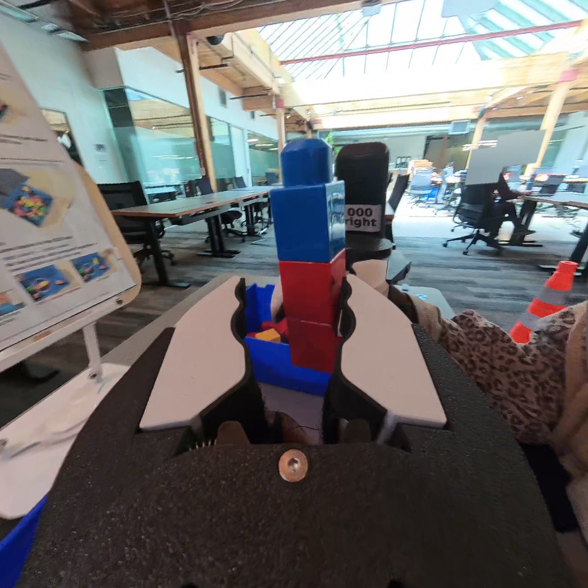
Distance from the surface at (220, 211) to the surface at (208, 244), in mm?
Approx. 1274 millimetres.
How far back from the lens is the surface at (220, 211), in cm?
Approx. 290.7 centimetres.
